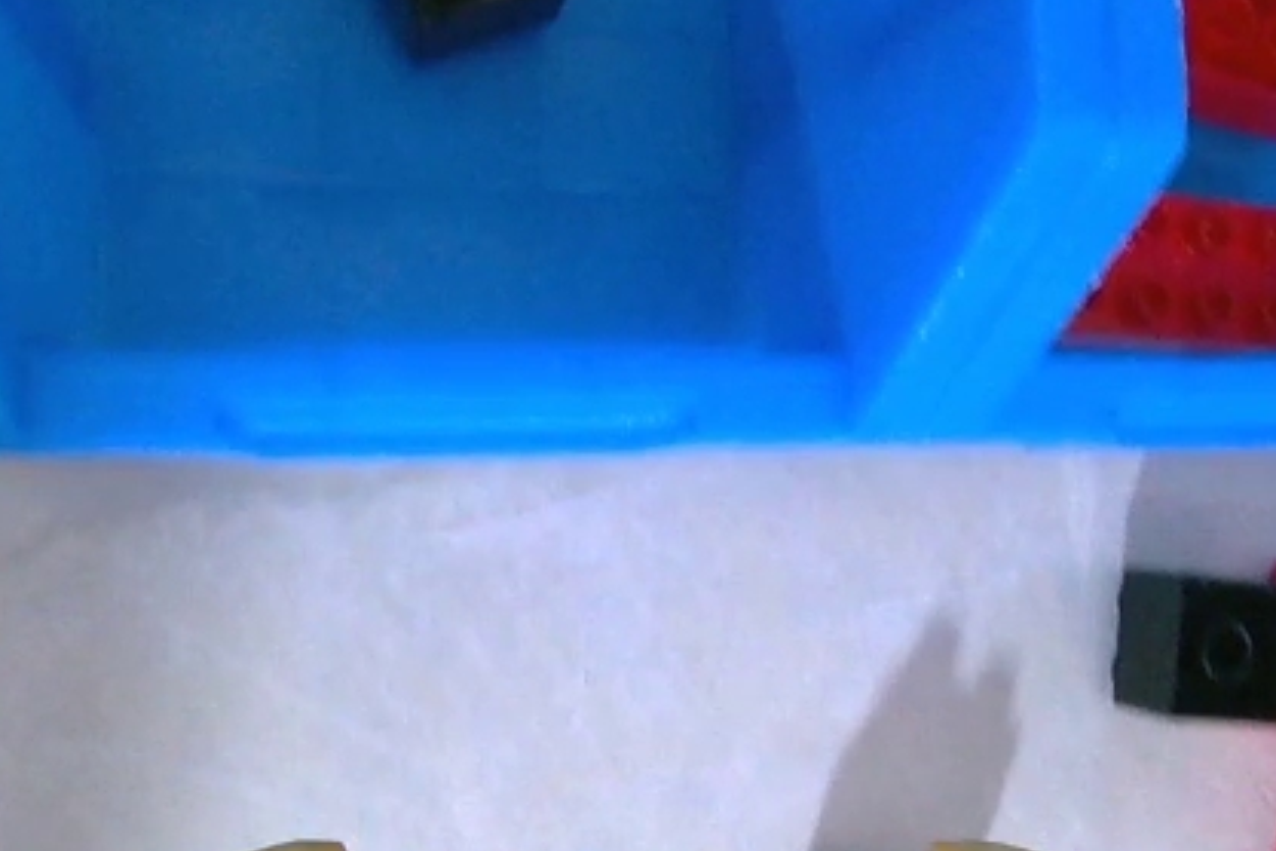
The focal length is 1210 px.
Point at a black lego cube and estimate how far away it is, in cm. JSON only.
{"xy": [1201, 641], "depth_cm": 25.6}
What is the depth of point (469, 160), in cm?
24.1
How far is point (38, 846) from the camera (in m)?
0.220
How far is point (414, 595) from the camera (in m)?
0.238
